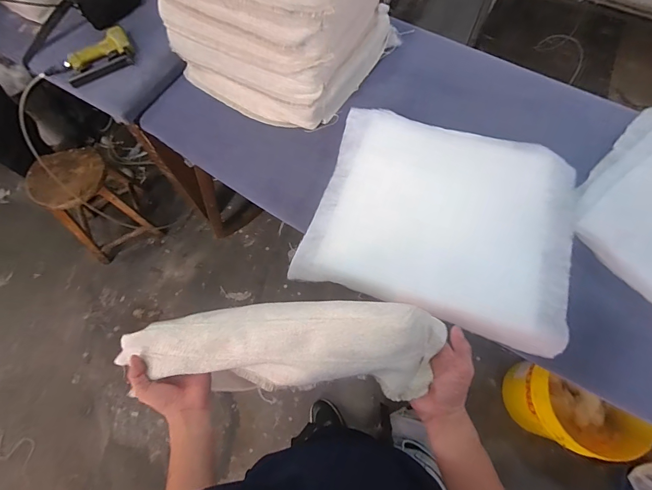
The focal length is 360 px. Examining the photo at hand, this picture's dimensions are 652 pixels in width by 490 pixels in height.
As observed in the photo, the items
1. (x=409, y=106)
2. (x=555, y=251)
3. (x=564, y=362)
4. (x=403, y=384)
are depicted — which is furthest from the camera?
(x=409, y=106)

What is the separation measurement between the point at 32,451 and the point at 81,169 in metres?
1.034

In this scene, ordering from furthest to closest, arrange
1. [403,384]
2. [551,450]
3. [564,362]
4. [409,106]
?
[551,450], [409,106], [564,362], [403,384]

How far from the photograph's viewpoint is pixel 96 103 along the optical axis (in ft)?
3.323

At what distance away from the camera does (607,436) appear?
1.114m

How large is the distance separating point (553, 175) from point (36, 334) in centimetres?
185.0

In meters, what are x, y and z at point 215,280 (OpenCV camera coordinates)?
(-0.468, 0.149, 1.527)

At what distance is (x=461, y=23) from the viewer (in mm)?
1963

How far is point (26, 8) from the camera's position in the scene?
103.9 cm

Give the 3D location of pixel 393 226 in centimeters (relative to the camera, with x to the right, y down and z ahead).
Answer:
(15.3, -4.2, 81.8)

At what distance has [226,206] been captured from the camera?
164.4 cm

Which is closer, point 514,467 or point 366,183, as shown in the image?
point 366,183

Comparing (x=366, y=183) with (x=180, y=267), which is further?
(x=180, y=267)

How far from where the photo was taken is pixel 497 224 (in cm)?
78.6

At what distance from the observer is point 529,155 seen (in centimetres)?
80.4

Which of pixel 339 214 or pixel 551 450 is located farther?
pixel 551 450

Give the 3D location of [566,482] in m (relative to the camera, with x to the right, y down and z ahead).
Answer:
(0.876, 0.865, 1.318)

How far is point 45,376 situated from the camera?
1421mm

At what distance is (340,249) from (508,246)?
358 millimetres

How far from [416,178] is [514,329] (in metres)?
0.381

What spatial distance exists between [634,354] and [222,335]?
2.824 feet

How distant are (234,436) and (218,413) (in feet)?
0.329

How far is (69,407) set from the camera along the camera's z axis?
1380mm
